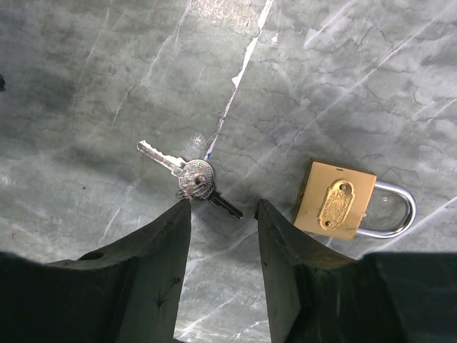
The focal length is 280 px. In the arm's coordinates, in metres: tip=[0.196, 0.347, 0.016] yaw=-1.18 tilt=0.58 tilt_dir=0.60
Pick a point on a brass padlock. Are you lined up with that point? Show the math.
Brass padlock: pixel (335, 193)
Spot straight below the gripper: (224, 202)
Offset right in the image: about 0.056 m
Offset up in the image: about 0.012 m
Image right, in the arm's axes = (cos(yaw), sin(yaw)) = (cos(-1.18), sin(-1.18)) = (0.381, -0.925)
Image up, in the arm's axes = (-sin(yaw), cos(yaw)) = (0.925, 0.381)
Move = offset right * image right + offset up * image up = 0.056 * (0.381, -0.925) + 0.012 * (0.925, 0.381) = (0.032, -0.047) m
New position = tip + move = (0.196, 0.347) + (0.032, -0.047) = (0.228, 0.300) m
Length of the move = sqrt(0.032^2 + (-0.047)^2) = 0.057 m
Lined up (within 0.02 m)? 0.057 >= 0.02, so no
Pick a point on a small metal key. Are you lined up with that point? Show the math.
Small metal key: pixel (194, 174)
Spot straight below the gripper: (224, 202)
Offset right in the image: about -0.015 m
Offset up in the image: about 0.015 m
Image right, in the arm's axes = (cos(yaw), sin(yaw)) = (cos(-1.18), sin(-1.18)) = (0.381, -0.925)
Image up, in the arm's axes = (-sin(yaw), cos(yaw)) = (0.925, 0.381)
Move = offset right * image right + offset up * image up = -0.015 * (0.381, -0.925) + 0.015 * (0.925, 0.381) = (0.008, 0.020) m
New position = tip + move = (0.196, 0.347) + (0.008, 0.020) = (0.204, 0.367) m
Length of the move = sqrt(0.008^2 + 0.020^2) = 0.022 m
Lined up (within 0.02 m)? 0.022 >= 0.02, so no
